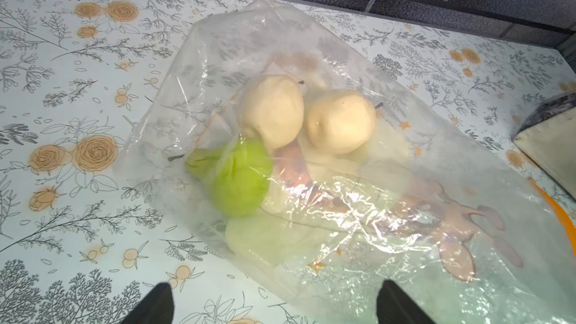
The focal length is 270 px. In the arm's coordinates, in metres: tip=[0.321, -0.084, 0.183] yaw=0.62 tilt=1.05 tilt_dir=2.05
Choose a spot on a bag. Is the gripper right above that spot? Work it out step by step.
Bag: pixel (252, 179)
Spot straight below the gripper: (225, 312)
Error right in the picture ≈ 0.008 m
Error up in the picture ≈ 0.087 m
Picture right, in the arm's axes = (cos(yaw), sin(yaw)) = (cos(0.62), sin(0.62)) = (0.814, 0.581)
Picture up, in the arm's axes = (-sin(yaw), cos(yaw)) = (-0.581, 0.814)
Move = error right · picture right + error up · picture up = 0.008 · (0.814, 0.581) + 0.087 · (-0.581, 0.814) = (-0.044, 0.075) m
New position = tip + move = (0.321, -0.084) + (-0.044, 0.075) = (0.277, -0.009) m
Distance to move = √((-0.044)² + 0.075²) = 0.087 m
Lined up (within 0.02 m)? 0.087 ≥ 0.02, so no
